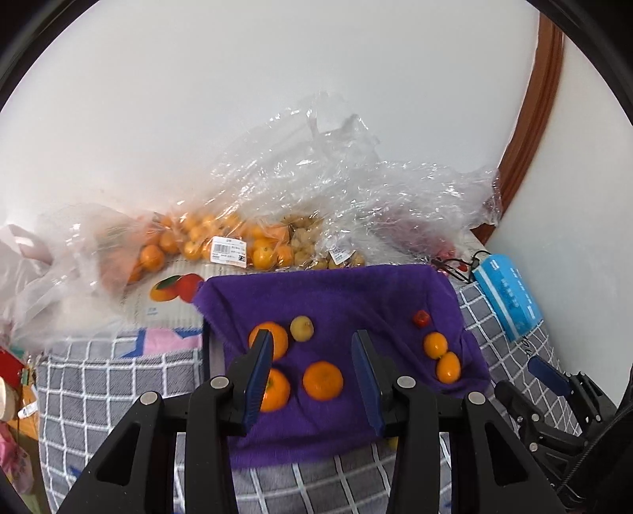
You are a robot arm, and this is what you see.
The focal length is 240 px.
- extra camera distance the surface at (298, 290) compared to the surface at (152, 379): 9.6 centimeters
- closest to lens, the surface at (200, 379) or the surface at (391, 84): The surface at (200, 379)
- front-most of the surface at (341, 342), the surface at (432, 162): The surface at (341, 342)
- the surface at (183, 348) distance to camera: 24.2 centimeters
